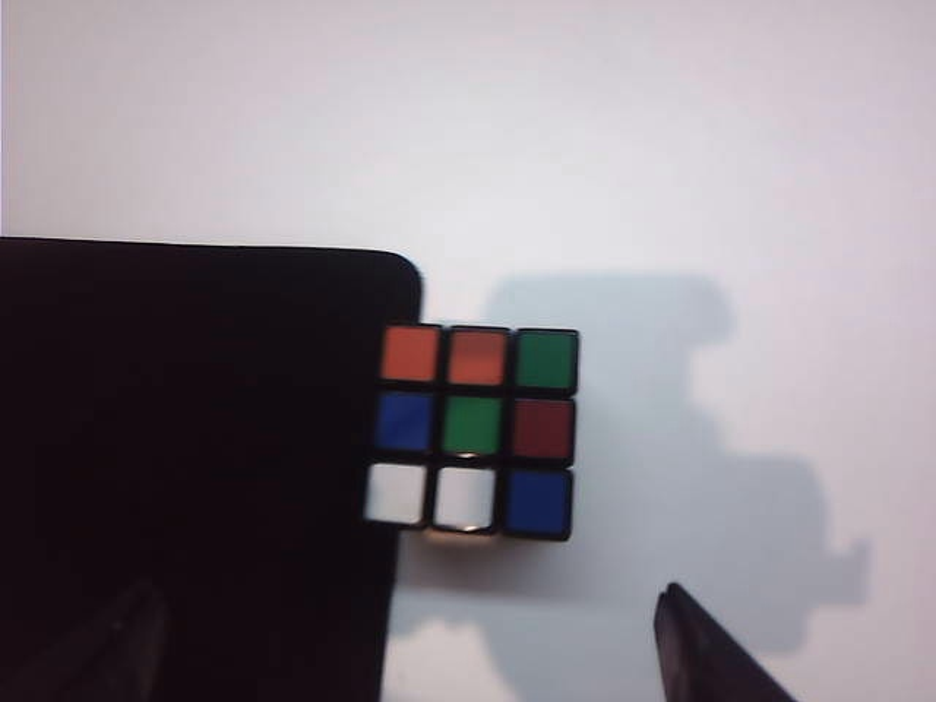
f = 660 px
Question: Figure out the distance from the fingertips to the cube near (473, 417). Report lengths in millimeters.
Answer: 93

